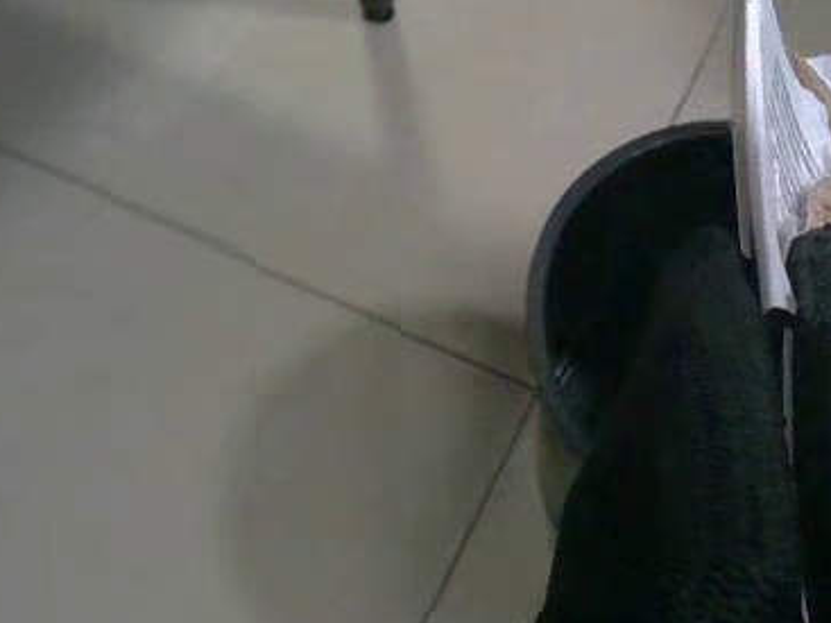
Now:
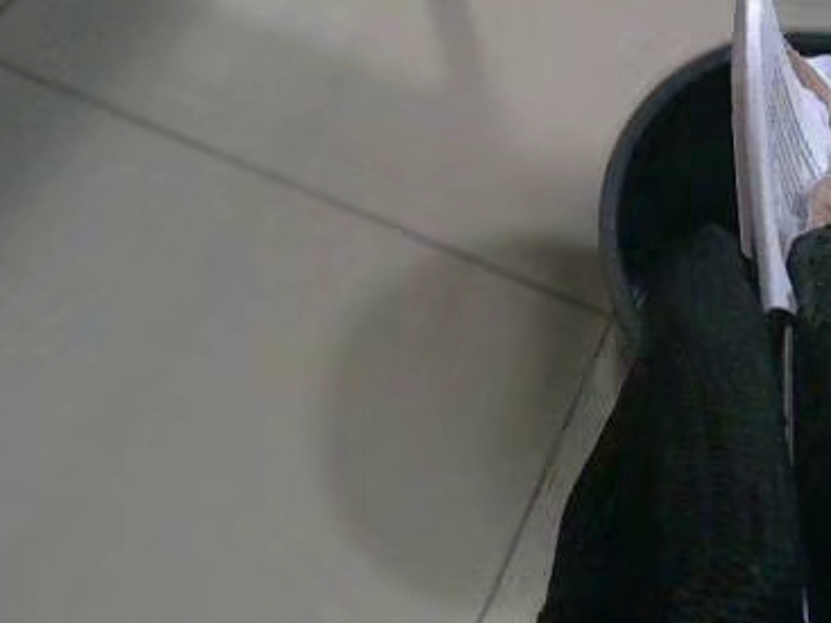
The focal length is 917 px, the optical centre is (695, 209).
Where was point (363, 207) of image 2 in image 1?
[290, 273]
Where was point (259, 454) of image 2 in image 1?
[160, 526]
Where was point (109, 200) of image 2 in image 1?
[22, 256]
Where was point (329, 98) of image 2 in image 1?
[263, 162]
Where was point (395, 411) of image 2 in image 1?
[308, 484]
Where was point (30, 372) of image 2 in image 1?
out of view
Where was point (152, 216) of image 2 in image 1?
[67, 274]
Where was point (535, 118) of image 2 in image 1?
[471, 192]
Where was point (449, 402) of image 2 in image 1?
[366, 476]
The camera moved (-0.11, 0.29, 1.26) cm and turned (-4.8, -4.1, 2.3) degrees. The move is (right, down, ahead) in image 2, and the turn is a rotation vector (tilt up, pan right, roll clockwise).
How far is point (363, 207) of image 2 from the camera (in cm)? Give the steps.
Match in image 1: (290, 273)
Lens distortion: small
Without the rotation = (290, 273) rotated by (4.8, 4.1, -2.3) degrees = (368, 210)
Disparity in x = 368 − 363 = 5 px, too small to triangulate
Depth by eye ≈ 68.3 cm
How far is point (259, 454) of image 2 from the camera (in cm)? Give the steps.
Match in image 1: (160, 526)
Lens distortion: small
Without the rotation = (160, 526) rotated by (4.8, 4.1, -2.3) degrees = (267, 451)
Disparity in x = 267 − 259 = 8 px, too small to triangulate
Depth by eye ≈ 60.0 cm
